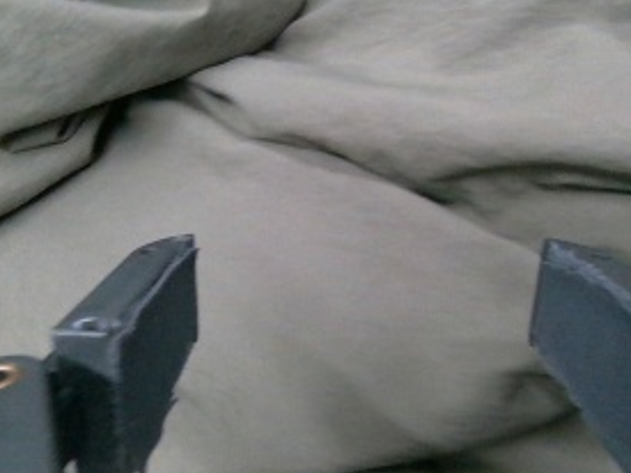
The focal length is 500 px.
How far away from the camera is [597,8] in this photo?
0.474 feet

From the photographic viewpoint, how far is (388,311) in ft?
0.504

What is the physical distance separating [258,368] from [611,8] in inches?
5.83

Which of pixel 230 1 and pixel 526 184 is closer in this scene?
pixel 526 184

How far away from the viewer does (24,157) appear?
194mm

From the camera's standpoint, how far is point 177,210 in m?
0.189

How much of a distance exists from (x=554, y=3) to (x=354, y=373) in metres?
0.127

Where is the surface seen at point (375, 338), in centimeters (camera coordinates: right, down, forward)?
(1.8, 3.1, 15.1)

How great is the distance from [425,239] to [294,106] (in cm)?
6.3

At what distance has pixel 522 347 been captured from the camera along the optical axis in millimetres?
122

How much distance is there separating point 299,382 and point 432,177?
0.073 m

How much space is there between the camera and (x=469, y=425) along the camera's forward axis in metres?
0.103

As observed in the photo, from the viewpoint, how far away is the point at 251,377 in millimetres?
150

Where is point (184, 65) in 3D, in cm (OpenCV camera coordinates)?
(-5.1, -6.6, 19.1)

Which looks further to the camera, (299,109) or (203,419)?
(299,109)

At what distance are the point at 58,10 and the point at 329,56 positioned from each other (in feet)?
0.317

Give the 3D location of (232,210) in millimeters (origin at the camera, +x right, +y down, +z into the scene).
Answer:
(-31, -10, 184)

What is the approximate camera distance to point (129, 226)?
18.8cm

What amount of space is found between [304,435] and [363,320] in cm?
3.8

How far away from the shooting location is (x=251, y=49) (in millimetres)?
207
